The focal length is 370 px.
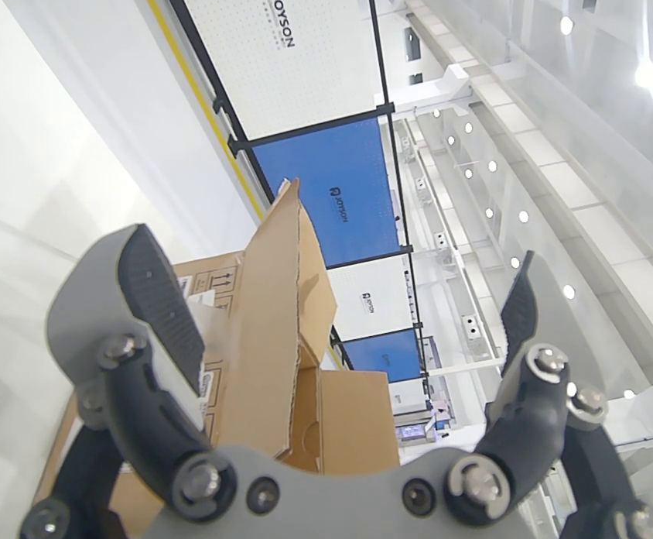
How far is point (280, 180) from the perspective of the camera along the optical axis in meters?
2.93

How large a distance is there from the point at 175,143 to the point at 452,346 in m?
5.92

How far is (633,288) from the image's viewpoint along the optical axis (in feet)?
15.53

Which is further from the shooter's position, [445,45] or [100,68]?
[445,45]

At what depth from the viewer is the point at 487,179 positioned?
718.9cm

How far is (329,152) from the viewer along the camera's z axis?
2.72 metres

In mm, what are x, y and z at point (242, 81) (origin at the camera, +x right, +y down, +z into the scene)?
(-550, -1225, 2316)

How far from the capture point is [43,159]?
0.36m

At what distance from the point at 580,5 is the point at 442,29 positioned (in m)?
3.23

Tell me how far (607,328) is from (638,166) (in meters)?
2.37

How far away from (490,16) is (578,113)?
8.742 feet

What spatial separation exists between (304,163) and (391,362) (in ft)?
10.62

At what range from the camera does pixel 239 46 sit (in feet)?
7.01

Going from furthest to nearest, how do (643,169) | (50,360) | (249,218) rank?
(643,169) → (249,218) → (50,360)

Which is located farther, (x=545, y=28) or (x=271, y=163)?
(x=545, y=28)

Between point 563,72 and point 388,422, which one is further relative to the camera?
point 563,72

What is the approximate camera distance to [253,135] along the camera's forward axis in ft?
8.66

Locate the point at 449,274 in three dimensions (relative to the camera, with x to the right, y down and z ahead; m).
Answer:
(2.318, 0.092, 6.896)

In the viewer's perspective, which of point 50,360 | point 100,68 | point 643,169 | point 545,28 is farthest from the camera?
point 545,28

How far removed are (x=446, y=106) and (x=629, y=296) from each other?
4381 mm

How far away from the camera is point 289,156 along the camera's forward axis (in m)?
2.75

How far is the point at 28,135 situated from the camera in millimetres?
344

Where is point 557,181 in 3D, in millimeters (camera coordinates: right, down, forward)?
(3553, -1341, 5418)
